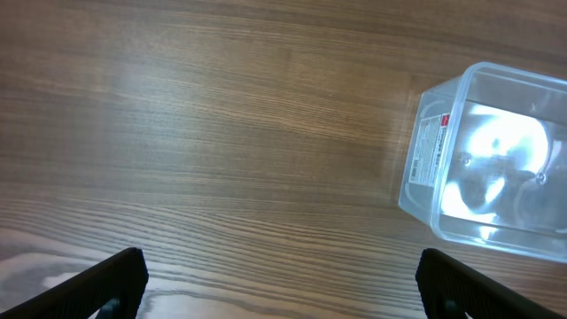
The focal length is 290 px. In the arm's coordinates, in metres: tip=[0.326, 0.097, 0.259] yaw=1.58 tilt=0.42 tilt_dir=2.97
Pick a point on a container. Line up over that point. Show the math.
Container: pixel (483, 190)
Where the gripper would land: (266, 177)
Gap right in the picture ~ 0.303 m
Gap up in the picture ~ -0.020 m
Picture right, in the arm's axes = (cos(yaw), sin(yaw)) = (cos(1.58), sin(1.58)) = (-0.009, 1.000)
Picture up, in the arm's axes = (-sin(yaw), cos(yaw)) = (-1.000, -0.009)
Move = gap right * picture right + gap up * picture up = 0.303 * (-0.009, 1.000) + (-0.020) * (-1.000, -0.009) = (0.017, 0.303) m
Goal = tip + move = (0.326, 0.097) + (0.017, 0.303) = (0.343, 0.400) m
Length of the move = sqrt(0.017**2 + 0.303**2) = 0.303 m
Lined up before the move (within 0.02 m)? 0.303 >= 0.02, so no
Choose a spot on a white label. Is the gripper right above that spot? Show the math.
White label: pixel (431, 132)
Where the gripper would land: (266, 177)
Gap right in the picture ~ 0.192 m
Gap up in the picture ~ 0.057 m
Picture right, in the arm's axes = (cos(yaw), sin(yaw)) = (cos(1.58), sin(1.58)) = (-0.009, 1.000)
Picture up, in the arm's axes = (-sin(yaw), cos(yaw)) = (-1.000, -0.009)
Move = gap right * picture right + gap up * picture up = 0.192 * (-0.009, 1.000) + 0.057 * (-1.000, -0.009) = (-0.059, 0.191) m
Goal = tip + move = (0.326, 0.097) + (-0.059, 0.191) = (0.267, 0.288) m
Length of the move = sqrt((-0.059)**2 + 0.191**2) = 0.200 m
Lined up (within 0.02 m)? 0.200 >= 0.02, so no
